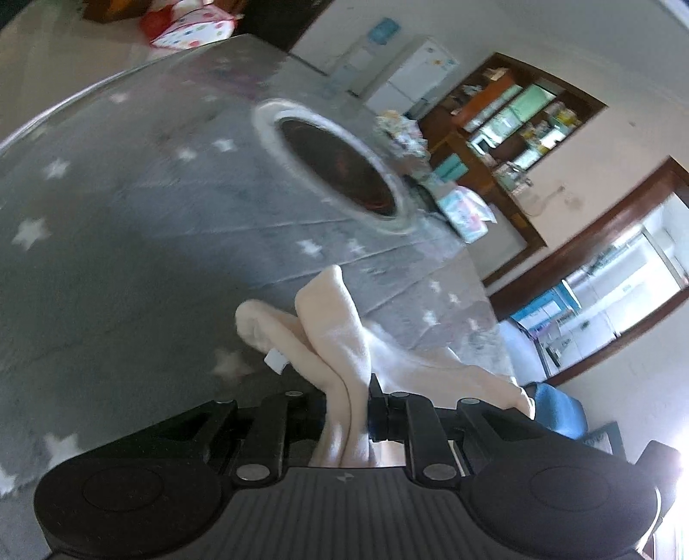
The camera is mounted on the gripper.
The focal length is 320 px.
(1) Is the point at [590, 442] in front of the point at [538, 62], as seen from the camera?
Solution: yes
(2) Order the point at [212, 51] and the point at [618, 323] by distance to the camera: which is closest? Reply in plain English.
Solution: Of the point at [212, 51] and the point at [618, 323], the lower depth value goes to the point at [212, 51].
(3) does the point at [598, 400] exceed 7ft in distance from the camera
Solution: no
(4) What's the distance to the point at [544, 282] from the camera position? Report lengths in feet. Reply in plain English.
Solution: The z-distance from the camera to the point at [544, 282] is 7ft.
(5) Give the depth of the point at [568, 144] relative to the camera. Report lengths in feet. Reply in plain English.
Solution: Along the camera's viewing axis, the point at [568, 144] is 6ft out.
